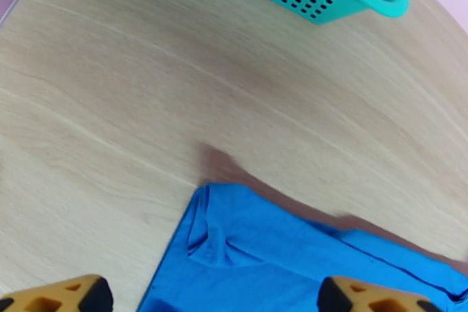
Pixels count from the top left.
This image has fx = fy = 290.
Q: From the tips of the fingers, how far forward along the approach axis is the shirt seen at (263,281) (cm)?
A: 9.8 centimetres.
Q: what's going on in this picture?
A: a robot gripper is over a light wooden surface with a crumpled blue cloth near its fingers and part of a teal plastic basket at the top edge.
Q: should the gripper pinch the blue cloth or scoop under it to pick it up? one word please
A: pinch
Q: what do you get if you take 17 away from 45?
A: 45 minus 17 is 28.
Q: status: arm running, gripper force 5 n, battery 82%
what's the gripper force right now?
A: 5 n
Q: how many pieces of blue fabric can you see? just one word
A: one
